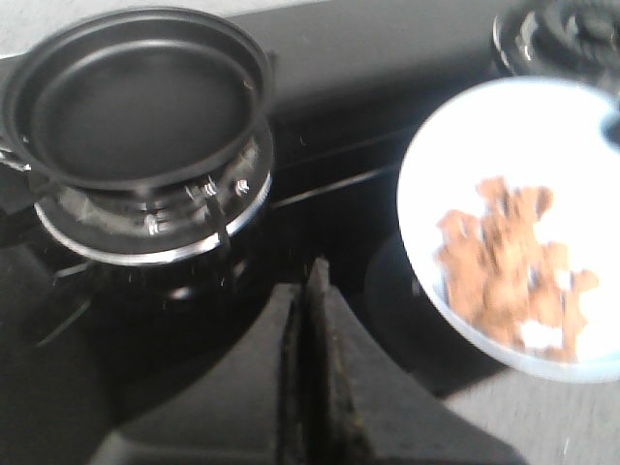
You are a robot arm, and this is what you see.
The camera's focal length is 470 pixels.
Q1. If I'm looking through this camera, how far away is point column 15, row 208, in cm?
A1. Around 32.5 cm.

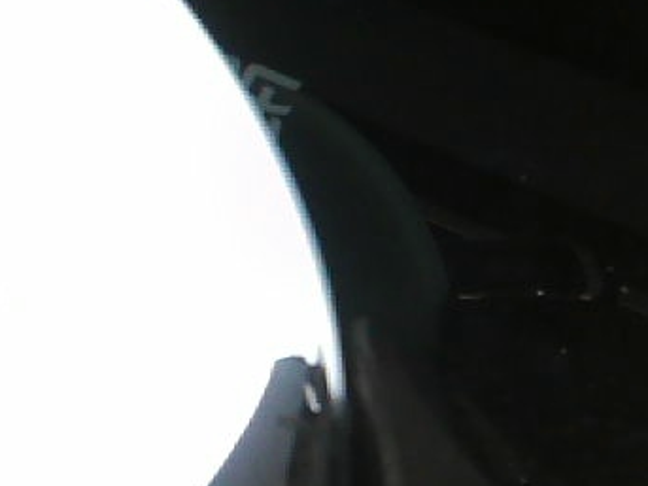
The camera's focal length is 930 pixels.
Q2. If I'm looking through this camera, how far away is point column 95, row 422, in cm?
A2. Around 15.6 cm.

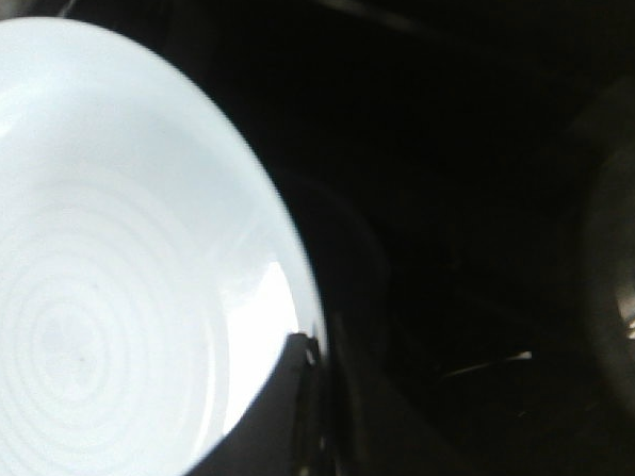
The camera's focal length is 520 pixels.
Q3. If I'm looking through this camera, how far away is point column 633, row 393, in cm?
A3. Around 20.2 cm.

